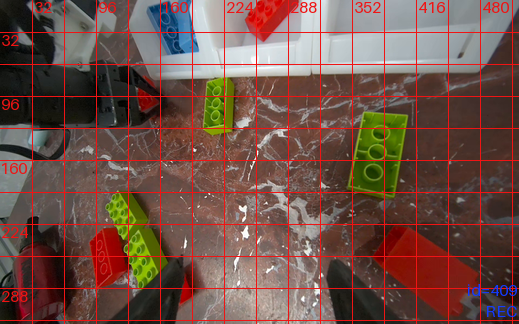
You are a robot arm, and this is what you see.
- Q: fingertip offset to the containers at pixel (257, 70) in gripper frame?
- 0.8 centimetres to the right, 8.2 centimetres up and 16.2 centimetres forward.
